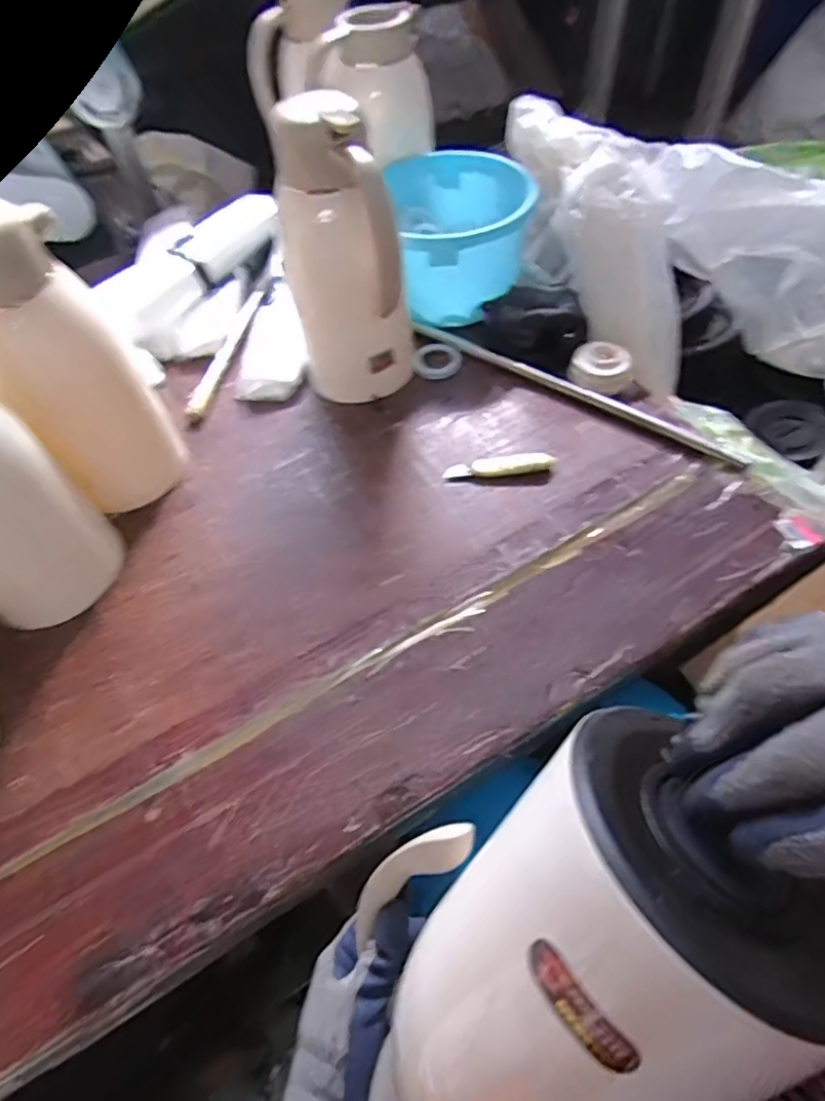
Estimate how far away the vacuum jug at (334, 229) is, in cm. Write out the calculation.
Edges: (318, 90), (362, 404)
True size ~ 32.8 cm
Size in the image = sqrt((362 - 318)**2 + (404 - 90)**2) = 317 px
Focal length ~ 610 px
Depth = focal length * true size / size in the image = 610 * 32.8 / 317 = 63.1 cm
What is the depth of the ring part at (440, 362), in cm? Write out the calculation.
Edges: (413, 361), (462, 361)
True size ~ 6.1 cm
Size in the image = 462 - 413 = 49 px
Depth = focal length * true size / size in the image = 610 * 6.1 / 49 = 75.9 cm
